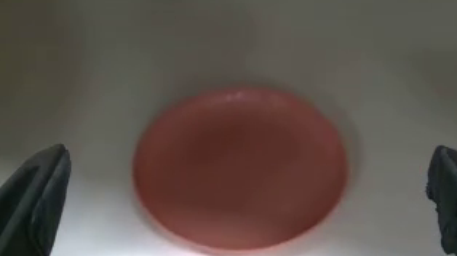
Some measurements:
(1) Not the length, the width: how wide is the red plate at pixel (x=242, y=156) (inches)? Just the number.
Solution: 6.2
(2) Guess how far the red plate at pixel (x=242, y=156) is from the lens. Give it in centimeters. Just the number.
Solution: 36.6
